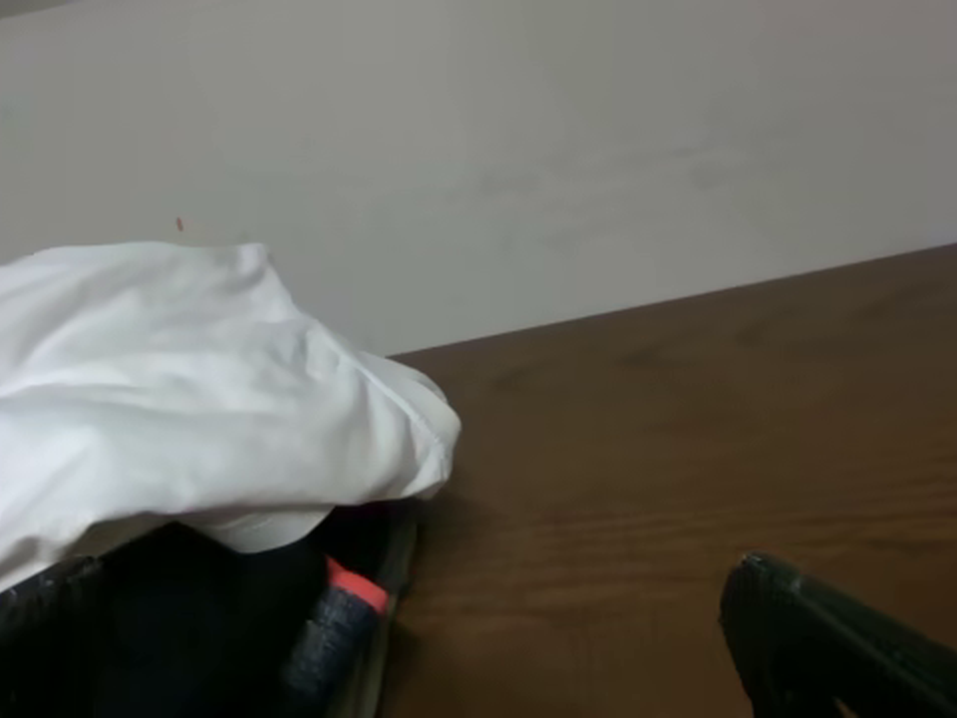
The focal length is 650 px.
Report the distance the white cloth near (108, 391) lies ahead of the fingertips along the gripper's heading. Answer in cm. Approximately 14 centimeters.
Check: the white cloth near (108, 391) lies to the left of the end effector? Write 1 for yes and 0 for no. 1
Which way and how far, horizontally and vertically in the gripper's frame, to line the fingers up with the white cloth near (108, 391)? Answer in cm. Left by 12 centimeters; down by 4 centimeters.
